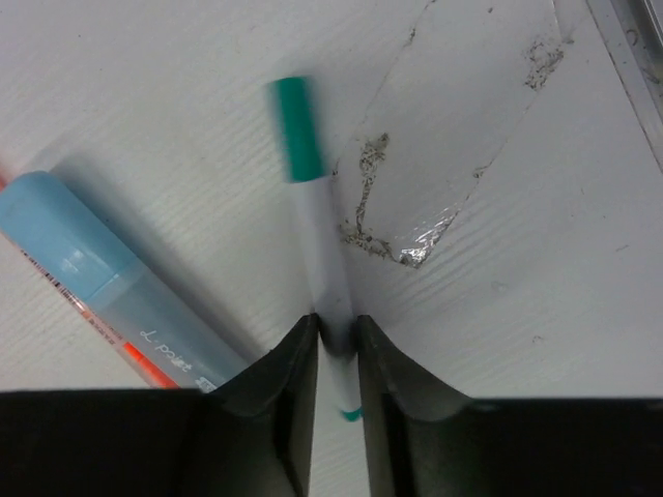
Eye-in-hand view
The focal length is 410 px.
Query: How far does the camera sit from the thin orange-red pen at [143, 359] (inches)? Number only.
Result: 6.0
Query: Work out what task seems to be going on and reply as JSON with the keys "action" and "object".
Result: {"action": "grasping or placing", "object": "white pen with a green cap"}
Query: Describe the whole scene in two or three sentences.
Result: A dark two-fingered gripper is positioned around a white pen with a green cap, above a pale surface. A light blue marker lies to the left with something orange-red beside it. The surface has a patch of dirty, tape-like residue, and part of a greyish object shows in the top right corner.
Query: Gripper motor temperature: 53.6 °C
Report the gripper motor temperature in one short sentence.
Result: The gripper motor temperature is 53.6 °C.
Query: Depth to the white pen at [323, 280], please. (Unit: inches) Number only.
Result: 5.4
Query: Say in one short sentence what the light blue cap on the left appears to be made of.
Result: The light blue cap appears to be made of plastic.
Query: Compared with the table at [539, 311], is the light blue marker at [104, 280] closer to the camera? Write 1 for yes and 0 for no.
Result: 1
